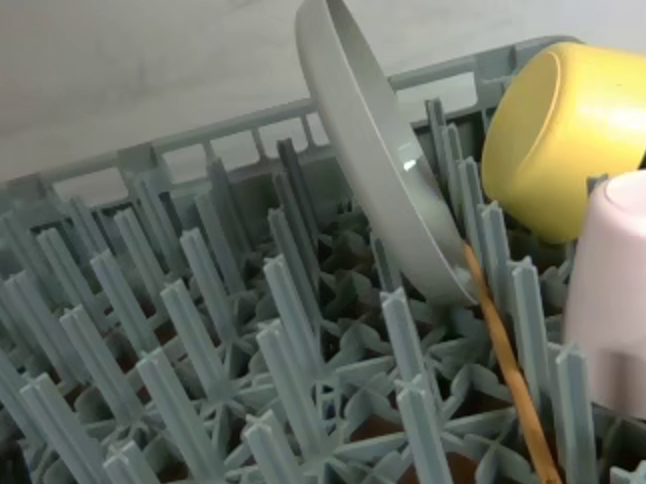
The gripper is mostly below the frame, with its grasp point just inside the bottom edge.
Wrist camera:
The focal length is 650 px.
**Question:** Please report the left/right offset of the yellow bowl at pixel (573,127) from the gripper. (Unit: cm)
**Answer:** Close to 11.2 centimetres right.

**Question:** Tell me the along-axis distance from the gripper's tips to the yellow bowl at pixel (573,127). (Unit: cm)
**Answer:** Approximately 25.4 centimetres.

